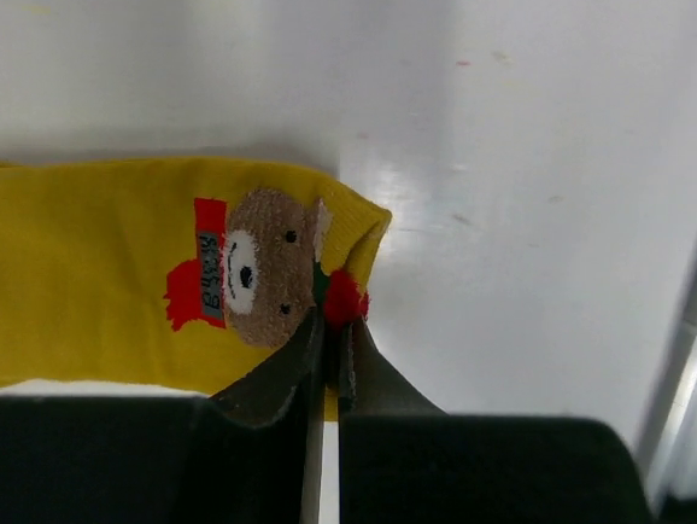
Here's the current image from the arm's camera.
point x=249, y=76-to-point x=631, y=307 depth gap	5.6 centimeters
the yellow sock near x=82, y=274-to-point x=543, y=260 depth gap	4.2 centimeters
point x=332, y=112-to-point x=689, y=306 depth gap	5.4 centimeters
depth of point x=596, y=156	18.3 centimeters
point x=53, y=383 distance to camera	17.4 centimeters
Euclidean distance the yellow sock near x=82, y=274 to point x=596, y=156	19.0 centimeters
